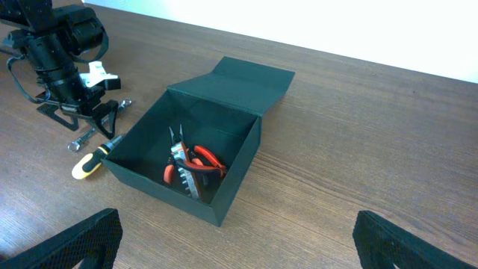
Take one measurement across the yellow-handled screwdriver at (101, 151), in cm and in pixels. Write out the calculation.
Real size ≈ 11.1 cm
Edge pixels: (75, 178), (118, 135)
Size in pixels = √((118 − 75)² + (178 − 135)²) = 61 px
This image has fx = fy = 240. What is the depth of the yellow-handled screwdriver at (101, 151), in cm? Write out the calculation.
Depth = focal length × real size / size in pixels = 240 × 11.1 / 61 = 43.7 cm
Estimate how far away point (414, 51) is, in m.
0.57
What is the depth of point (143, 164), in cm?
46.3
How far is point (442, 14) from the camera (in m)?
0.51
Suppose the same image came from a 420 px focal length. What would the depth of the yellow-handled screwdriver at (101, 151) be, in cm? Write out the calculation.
Depth = focal length × real size / size in pixels = 420 × 11.1 / 61 = 76.4 cm
